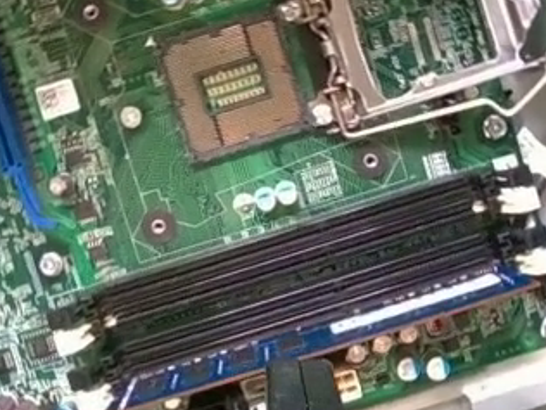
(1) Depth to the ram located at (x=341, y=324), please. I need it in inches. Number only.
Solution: 8.3
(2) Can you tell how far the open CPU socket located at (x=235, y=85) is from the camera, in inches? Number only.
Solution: 9.0
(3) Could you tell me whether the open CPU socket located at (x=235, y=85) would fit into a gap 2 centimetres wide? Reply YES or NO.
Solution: NO
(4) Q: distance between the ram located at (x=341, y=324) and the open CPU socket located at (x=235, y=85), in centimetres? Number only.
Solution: 8.5
